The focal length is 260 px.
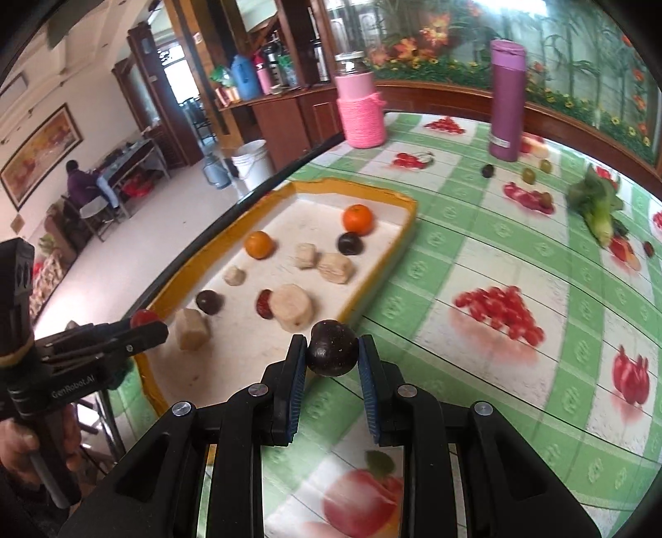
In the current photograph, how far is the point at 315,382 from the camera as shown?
188 mm

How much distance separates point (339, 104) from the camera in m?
0.373

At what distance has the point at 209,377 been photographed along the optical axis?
205mm

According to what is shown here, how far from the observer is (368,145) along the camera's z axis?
0.416m

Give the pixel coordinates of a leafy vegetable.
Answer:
(596, 209)

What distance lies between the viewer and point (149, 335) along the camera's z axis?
15.1cm

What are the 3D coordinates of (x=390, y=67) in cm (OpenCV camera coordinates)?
(30.7, -103.3, 91.6)

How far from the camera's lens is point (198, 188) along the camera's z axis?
2406mm

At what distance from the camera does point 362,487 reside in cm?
12.9

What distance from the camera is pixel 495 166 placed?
32.5cm

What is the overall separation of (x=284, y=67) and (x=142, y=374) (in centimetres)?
178.3

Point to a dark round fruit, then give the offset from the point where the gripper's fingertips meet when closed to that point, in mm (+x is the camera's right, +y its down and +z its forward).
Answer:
[332, 349], offset (0, -4, -20)

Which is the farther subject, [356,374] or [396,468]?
[356,374]

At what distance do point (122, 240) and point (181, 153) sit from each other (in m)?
1.560

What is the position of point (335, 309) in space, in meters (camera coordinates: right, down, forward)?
(0.006, 0.030, 0.226)

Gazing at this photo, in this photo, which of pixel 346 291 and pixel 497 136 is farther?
pixel 497 136

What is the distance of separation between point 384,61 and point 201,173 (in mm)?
2565

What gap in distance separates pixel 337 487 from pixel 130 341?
0.580 ft

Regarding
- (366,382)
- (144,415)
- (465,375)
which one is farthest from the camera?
(144,415)
